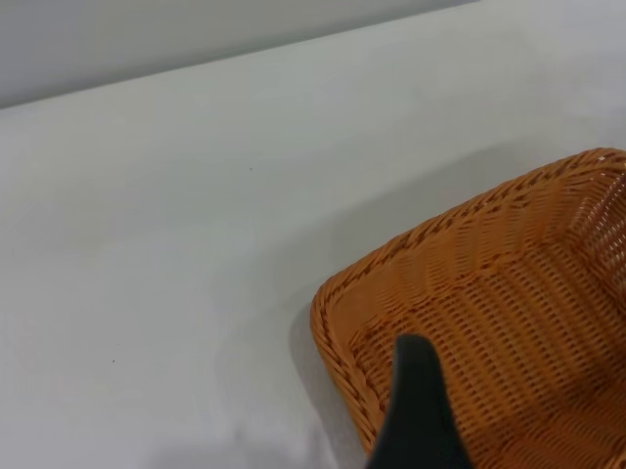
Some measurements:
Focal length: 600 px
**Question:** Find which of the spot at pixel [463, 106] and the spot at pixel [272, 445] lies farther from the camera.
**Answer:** spot at pixel [463, 106]

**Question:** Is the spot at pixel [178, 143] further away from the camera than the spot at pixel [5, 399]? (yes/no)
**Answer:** Yes.

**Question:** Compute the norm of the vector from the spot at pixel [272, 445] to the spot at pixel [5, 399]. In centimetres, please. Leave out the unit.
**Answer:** 20.1

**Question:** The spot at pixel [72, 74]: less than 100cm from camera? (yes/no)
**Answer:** Yes.

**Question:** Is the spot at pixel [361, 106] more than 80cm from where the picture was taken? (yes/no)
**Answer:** No.

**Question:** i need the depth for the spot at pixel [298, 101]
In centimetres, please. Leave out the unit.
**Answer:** 58.4

